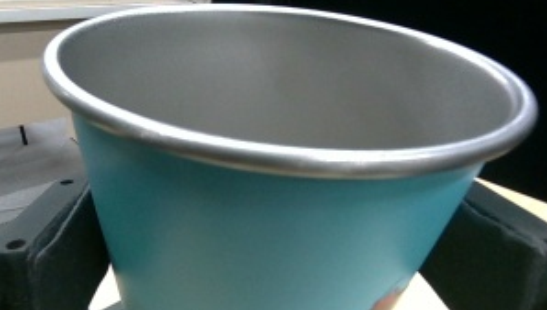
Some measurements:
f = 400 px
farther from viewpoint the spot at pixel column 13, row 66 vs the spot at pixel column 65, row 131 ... spot at pixel column 65, row 131
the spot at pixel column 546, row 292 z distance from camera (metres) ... 0.07
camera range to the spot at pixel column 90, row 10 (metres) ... 1.35
